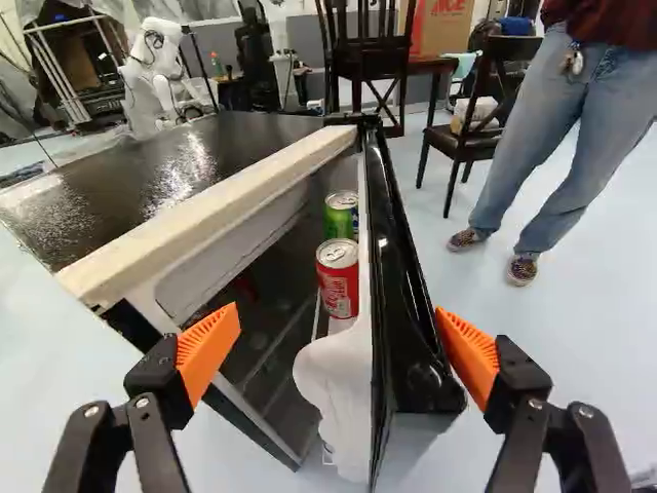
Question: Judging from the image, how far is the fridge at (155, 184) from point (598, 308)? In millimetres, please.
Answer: About 1571 mm.

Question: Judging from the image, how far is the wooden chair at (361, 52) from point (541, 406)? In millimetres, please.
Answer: About 2151 mm.

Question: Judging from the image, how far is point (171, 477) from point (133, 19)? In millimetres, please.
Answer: About 4047 mm.

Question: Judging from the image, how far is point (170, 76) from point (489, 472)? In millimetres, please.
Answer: About 3024 mm.

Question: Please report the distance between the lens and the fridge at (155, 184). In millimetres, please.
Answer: About 303 mm.

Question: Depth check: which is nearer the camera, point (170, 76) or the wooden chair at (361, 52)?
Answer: The wooden chair at (361, 52).

